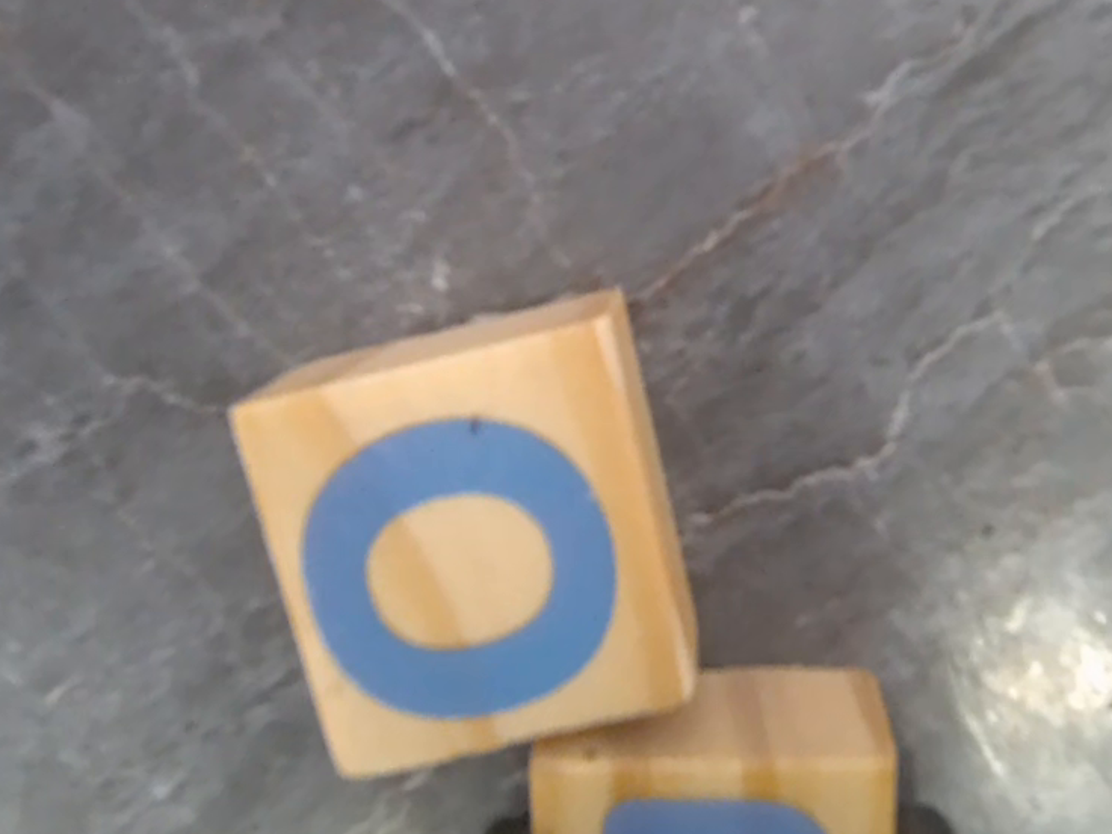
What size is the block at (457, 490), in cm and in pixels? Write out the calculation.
True size ≈ 3.1 cm
Opposite edges: (422, 338), (516, 741)
Apparent size = √((516 - 422)² + (741 - 338)²) = 414 px
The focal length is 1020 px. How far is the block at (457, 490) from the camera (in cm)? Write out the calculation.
Depth = focal length × true size / apparent size = 1020 × 3.1 / 414 = 7.6 cm
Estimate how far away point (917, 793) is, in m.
0.096
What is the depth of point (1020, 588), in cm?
9.3
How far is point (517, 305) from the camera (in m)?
0.089
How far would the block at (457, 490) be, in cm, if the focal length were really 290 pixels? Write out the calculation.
Depth = focal length × true size / apparent size = 290 × 3.1 / 414 = 2.2 cm
